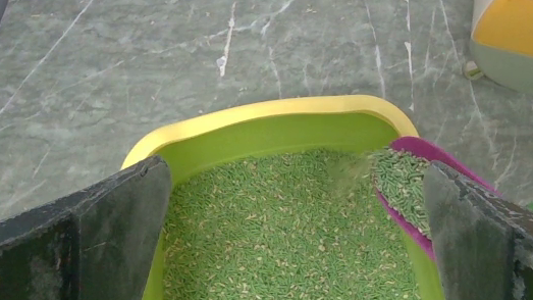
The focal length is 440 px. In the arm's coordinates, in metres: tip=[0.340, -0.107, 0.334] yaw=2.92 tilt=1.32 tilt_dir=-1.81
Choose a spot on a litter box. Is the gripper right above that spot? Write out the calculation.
Litter box: pixel (349, 123)
Spot straight below the gripper: (286, 262)
Gap right in the picture ≈ 0.052 m
Gap up in the picture ≈ 0.111 m
Picture right, in the arm's axes = (cos(yaw), sin(yaw)) = (cos(2.92), sin(2.92)) = (-0.976, 0.220)
Picture up, in the arm's axes = (-sin(yaw), cos(yaw)) = (-0.220, -0.976)
Move = gap right * picture right + gap up * picture up = 0.052 * (-0.976, 0.220) + 0.111 * (-0.220, -0.976) = (-0.075, -0.097) m
Goal = tip + move = (0.340, -0.107) + (-0.075, -0.097) = (0.265, -0.204) m
Distance to move = sqrt((-0.075)^2 + (-0.097)^2) = 0.123 m
Lined up (within 0.02 m)? 0.123 >= 0.02, so no
